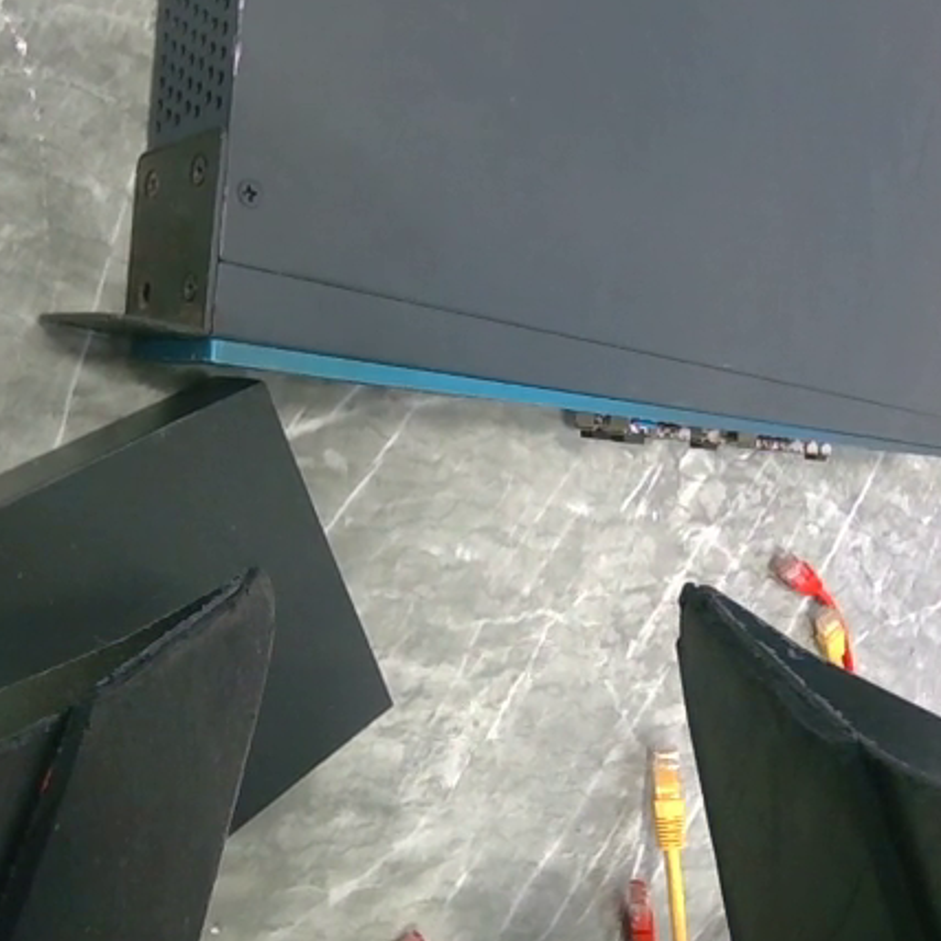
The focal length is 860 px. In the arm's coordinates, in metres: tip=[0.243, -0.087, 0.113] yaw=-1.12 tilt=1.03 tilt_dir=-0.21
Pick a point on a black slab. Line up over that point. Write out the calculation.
Black slab: pixel (139, 559)
Spot straight below the gripper: (248, 536)
Gap right in the picture ≈ -0.025 m
Gap up in the picture ≈ -0.002 m
Picture right, in the arm's axes = (cos(yaw), sin(yaw)) = (cos(-1.12), sin(-1.12)) = (0.436, -0.900)
Picture up, in the arm's axes = (-sin(yaw), cos(yaw)) = (0.900, 0.436)
Move = gap right * picture right + gap up * picture up = -0.025 * (0.436, -0.900) + (-0.002) * (0.900, 0.436) = (-0.013, 0.022) m
Goal = tip + move = (0.243, -0.087) + (-0.013, 0.022) = (0.230, -0.065) m
Distance to move = sqrt((-0.013)^2 + 0.022^2) = 0.026 m
Already lined up (within 0.02 m)? 0.026 >= 0.02, so no
